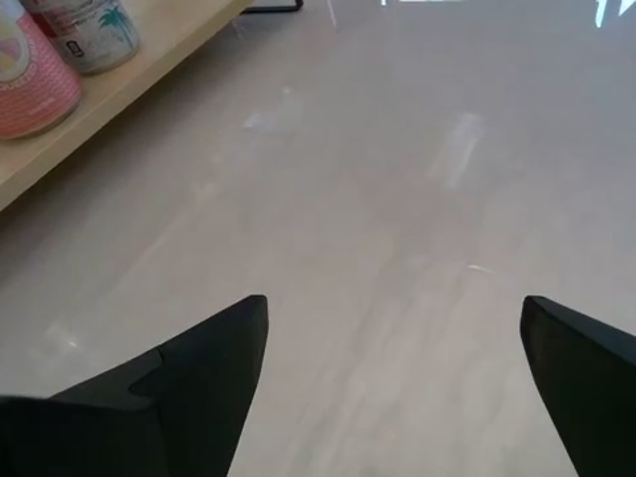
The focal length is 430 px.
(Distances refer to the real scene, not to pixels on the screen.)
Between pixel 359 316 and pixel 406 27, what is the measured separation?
0.887 feet

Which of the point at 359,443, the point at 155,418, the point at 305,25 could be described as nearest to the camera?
the point at 155,418

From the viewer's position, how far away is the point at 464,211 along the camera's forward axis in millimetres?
215

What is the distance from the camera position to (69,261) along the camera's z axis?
26.9 centimetres

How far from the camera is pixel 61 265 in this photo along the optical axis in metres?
0.268

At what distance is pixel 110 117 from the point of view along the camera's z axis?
0.304 m

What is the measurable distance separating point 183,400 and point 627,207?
0.209 metres

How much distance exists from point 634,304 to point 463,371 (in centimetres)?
7.4

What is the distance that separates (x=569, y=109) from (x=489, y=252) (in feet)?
0.380

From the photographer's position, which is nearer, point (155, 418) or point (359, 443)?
point (155, 418)

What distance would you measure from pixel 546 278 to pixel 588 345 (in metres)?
0.119

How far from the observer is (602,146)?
0.218 metres

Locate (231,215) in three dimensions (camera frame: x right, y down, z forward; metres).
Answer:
(-0.051, -0.014, 0.258)

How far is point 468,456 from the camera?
0.146m

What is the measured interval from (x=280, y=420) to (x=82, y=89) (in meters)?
0.279

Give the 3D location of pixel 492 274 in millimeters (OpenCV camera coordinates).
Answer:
(78, 16, 188)

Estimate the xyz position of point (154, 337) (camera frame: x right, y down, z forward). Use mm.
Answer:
(-81, 49, 215)

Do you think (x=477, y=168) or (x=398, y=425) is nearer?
(x=398, y=425)

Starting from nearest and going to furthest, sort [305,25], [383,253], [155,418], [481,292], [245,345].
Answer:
[155,418] < [245,345] < [481,292] < [383,253] < [305,25]

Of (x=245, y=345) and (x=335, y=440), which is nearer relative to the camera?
(x=245, y=345)

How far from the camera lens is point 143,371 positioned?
71 millimetres

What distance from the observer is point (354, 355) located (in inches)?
7.12

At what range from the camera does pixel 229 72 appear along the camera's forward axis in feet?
1.246
